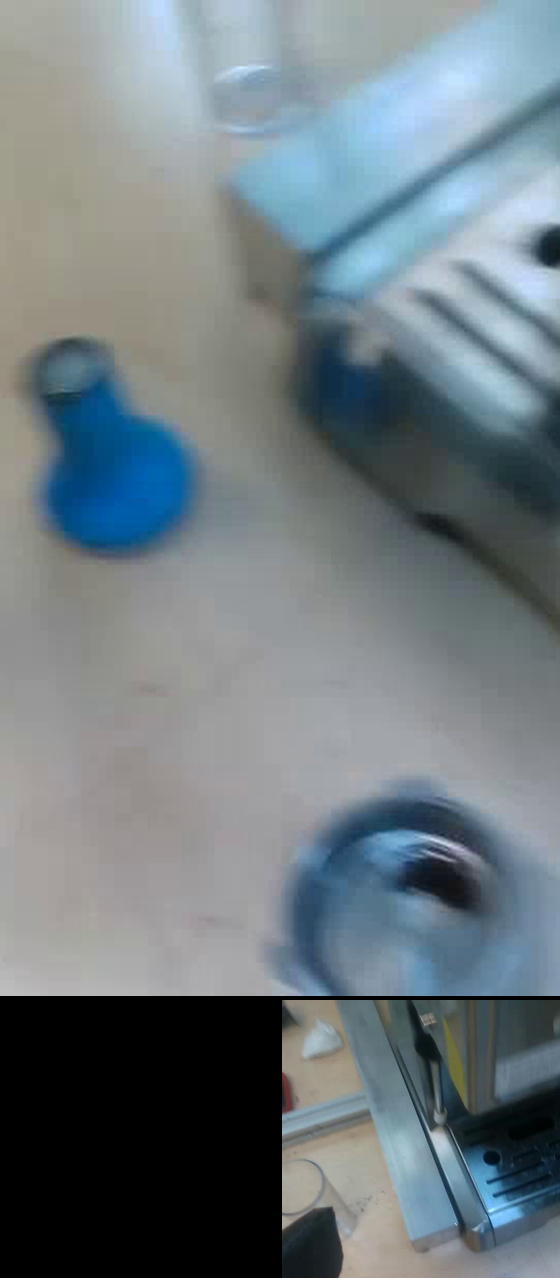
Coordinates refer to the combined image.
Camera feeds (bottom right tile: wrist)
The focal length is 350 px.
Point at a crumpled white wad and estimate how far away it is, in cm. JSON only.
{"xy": [320, 1039], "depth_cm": 50.8}
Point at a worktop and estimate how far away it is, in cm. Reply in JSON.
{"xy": [354, 1191], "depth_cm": 42.2}
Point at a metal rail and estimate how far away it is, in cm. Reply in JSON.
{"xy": [394, 1133], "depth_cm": 39.8}
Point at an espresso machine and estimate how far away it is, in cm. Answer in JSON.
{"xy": [545, 1052], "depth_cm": 18.2}
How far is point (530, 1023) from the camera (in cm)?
16.4
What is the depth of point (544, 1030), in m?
0.170
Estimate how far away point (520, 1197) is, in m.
0.353
